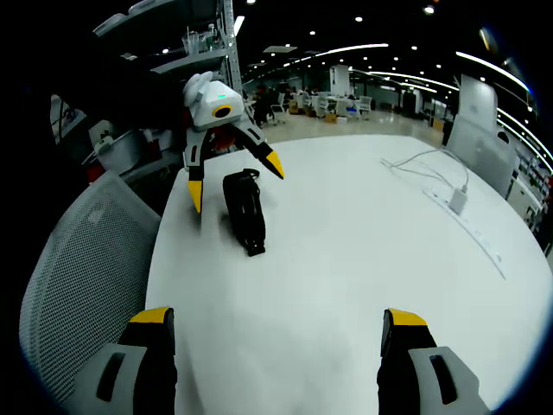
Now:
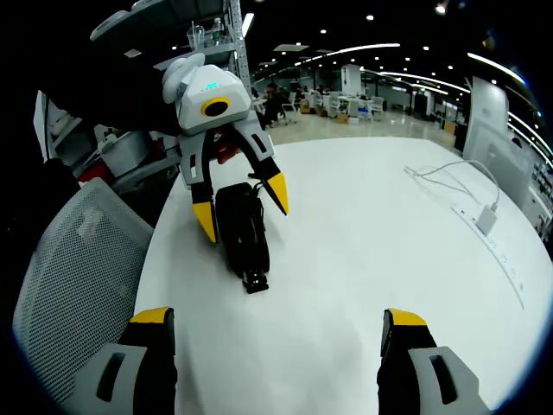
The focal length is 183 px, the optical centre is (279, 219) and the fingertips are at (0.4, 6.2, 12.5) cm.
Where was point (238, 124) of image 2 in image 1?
[235, 123]
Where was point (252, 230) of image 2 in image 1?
[252, 203]
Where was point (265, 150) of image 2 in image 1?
[260, 138]
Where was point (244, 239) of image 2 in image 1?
[246, 209]
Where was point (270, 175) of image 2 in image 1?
[267, 153]
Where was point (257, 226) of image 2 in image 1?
[255, 201]
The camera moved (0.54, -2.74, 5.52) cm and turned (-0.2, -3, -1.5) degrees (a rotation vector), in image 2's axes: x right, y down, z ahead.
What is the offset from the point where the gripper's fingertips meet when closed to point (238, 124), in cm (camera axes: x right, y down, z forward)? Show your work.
In image 1: (235, 123)
Lens distortion: too large to triangulate
Depth by eye ≈ 18.5 cm
Right of the camera ≈ -4.7 cm
Down from the camera ≈ -10.8 cm
Offset = (right, down, depth) - fingertips = (-4.7, -10.8, 18.5) - (0.4, 6.2, 12.5) = (-5.1, -17.0, 6.0) cm
Between the fingers? no
